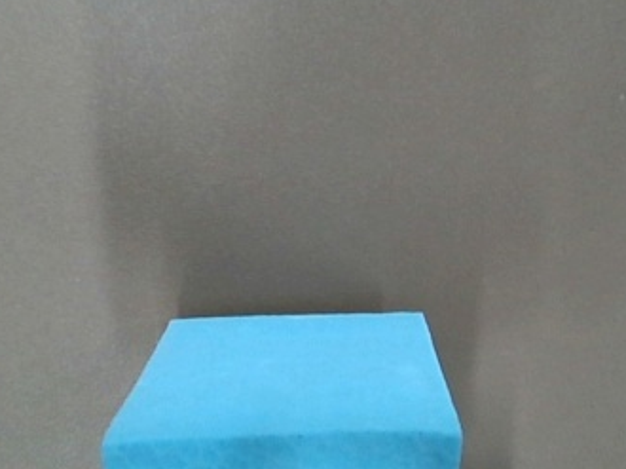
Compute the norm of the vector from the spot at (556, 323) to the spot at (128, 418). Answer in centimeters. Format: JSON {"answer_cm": 11.0}
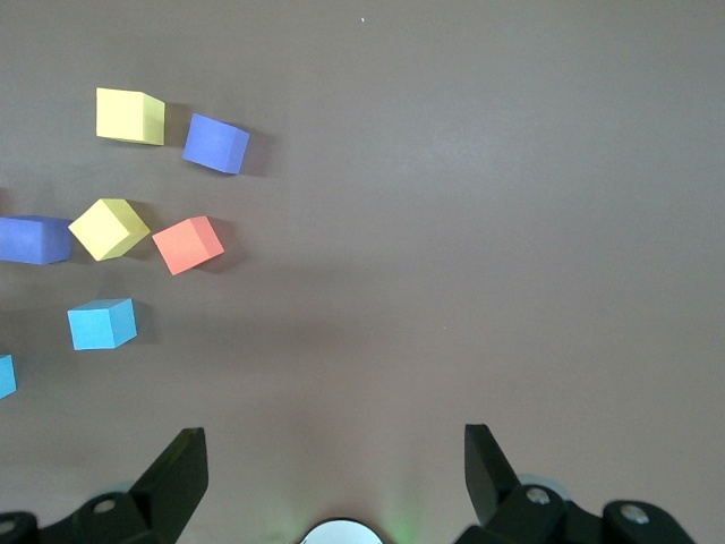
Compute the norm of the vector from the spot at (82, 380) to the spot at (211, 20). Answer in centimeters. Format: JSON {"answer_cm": 58.1}
